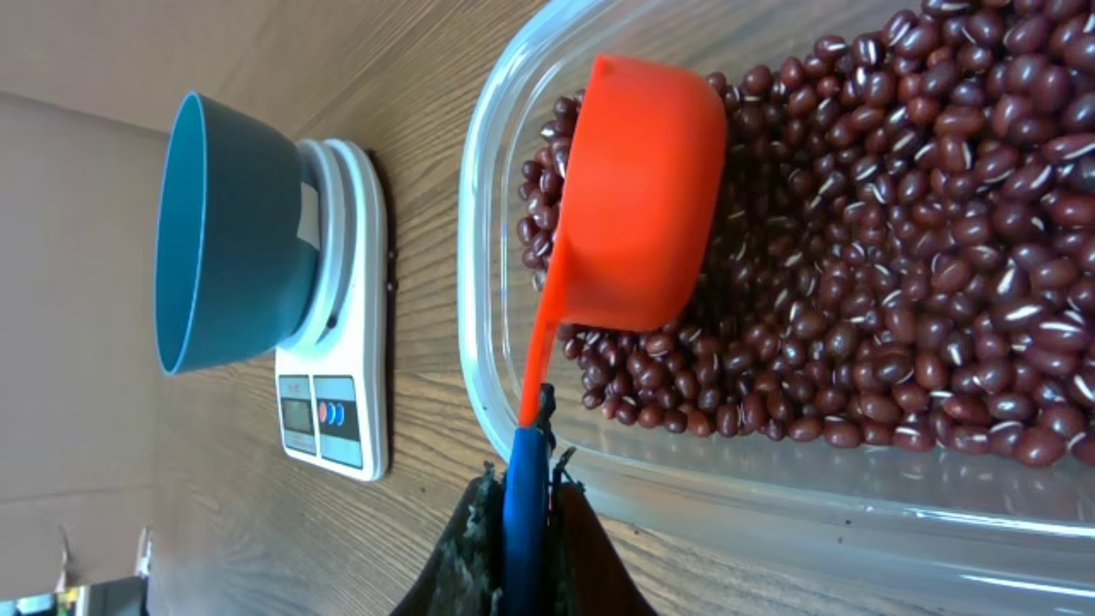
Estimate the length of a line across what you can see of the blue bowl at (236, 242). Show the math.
True span: about 13.8 cm
Edge pixels: (231, 361), (244, 115)
Apparent span = sqrt((244 - 231)^2 + (361 - 115)^2) = 246 px
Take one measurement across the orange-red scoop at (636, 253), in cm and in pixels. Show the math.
True span: about 3.1 cm
Edge pixels: (557, 237), (698, 266)
Apparent span = sqrt((698 - 557)^2 + (266 - 237)^2) = 144 px
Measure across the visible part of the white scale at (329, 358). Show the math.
True span: about 21.2 cm
Edge pixels: (331, 139), (331, 469)
Apparent span = 469 - 139 = 330 px
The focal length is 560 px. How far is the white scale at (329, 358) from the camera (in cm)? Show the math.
Depth = focal length * true span / apparent span = 560 * 21.2 / 330 = 36.0 cm
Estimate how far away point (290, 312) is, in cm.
32.3
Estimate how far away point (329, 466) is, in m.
0.359
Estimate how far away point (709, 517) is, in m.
0.174
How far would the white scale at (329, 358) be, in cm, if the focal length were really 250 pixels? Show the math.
Depth = focal length * true span / apparent span = 250 * 21.2 / 330 = 16.1 cm
